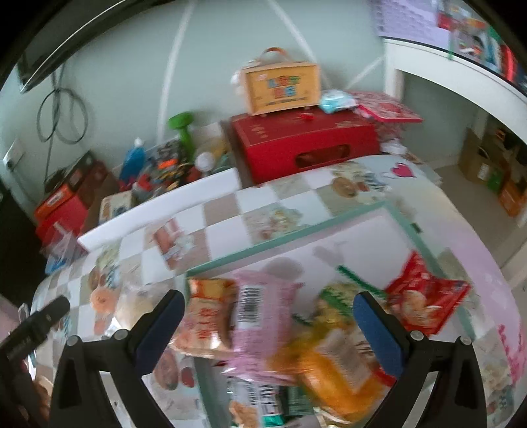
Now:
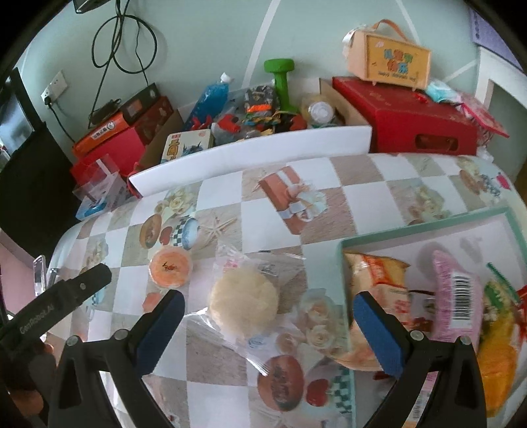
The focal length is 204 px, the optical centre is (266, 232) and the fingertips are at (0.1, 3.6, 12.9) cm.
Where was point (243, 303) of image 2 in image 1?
[130, 316]
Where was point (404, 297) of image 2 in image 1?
[211, 306]
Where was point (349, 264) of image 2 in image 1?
[189, 287]
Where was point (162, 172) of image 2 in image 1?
[97, 233]
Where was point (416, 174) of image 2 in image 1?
[274, 199]
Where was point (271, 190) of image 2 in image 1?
[159, 239]
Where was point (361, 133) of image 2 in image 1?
[226, 177]
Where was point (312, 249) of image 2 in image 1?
[179, 279]
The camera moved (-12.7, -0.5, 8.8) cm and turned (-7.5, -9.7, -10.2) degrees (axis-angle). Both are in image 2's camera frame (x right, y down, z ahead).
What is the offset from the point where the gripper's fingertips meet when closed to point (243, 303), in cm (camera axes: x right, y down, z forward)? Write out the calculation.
Match in image 1: (130, 316)
Lens distortion: too large to triangulate
Depth by eye ≈ 14.4 cm
Right of the camera ≈ -1.8 cm
Down from the camera ≈ 5.3 cm
Offset = (right, down, depth) - fingertips = (-1.8, 5.3, 14.4) - (0.1, 3.6, 12.9) = (-1.9, 1.7, 1.5) cm
Between the fingers? no
